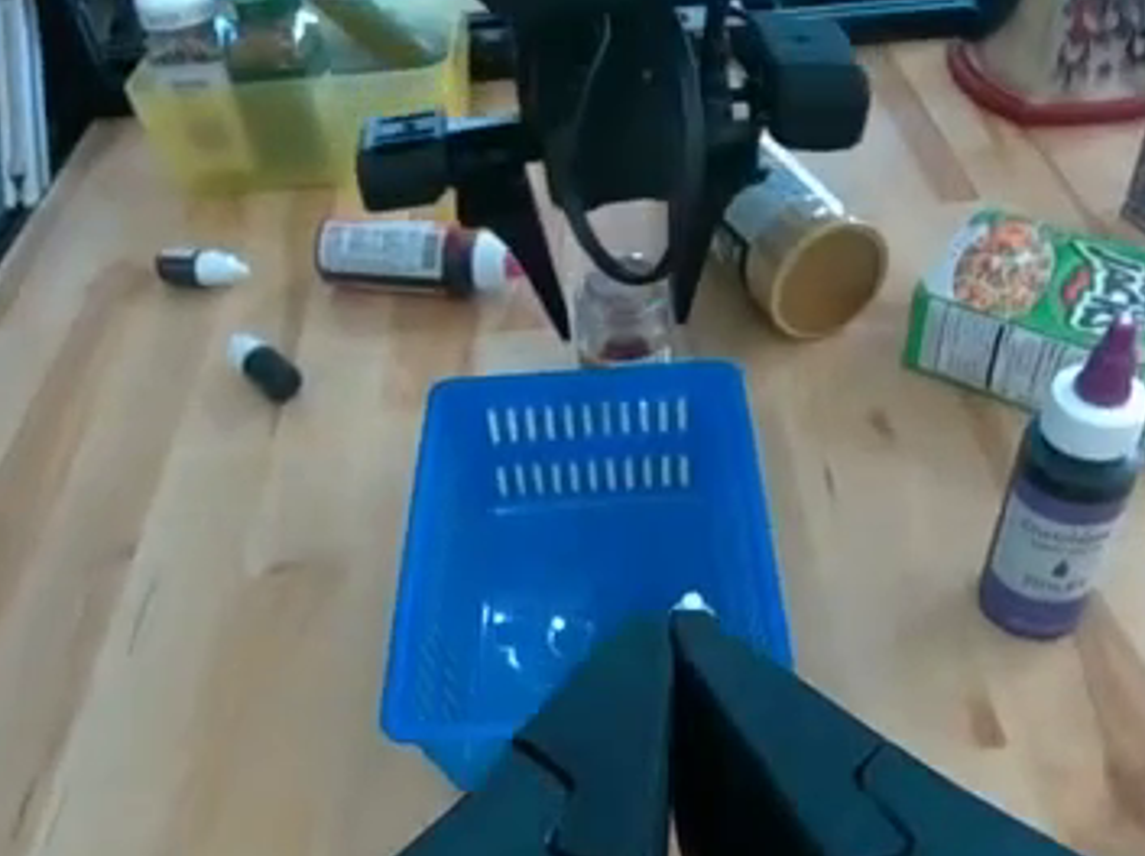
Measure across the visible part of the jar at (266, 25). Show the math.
Physical size ≈ 4.2 cm
Edges: (238, 25), (319, 25)
Size in pixels = 319 - 238 = 81 px
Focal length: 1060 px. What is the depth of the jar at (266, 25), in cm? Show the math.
Distance = focal length * physical size / size in pixels = 1060 * 4.2 / 81 = 55.0 cm
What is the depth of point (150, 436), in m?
0.469
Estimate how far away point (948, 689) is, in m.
0.344
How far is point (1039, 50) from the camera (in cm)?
59.1
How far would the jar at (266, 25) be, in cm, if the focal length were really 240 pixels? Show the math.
Distance = focal length * physical size / size in pixels = 240 * 4.2 / 81 = 12.4 cm
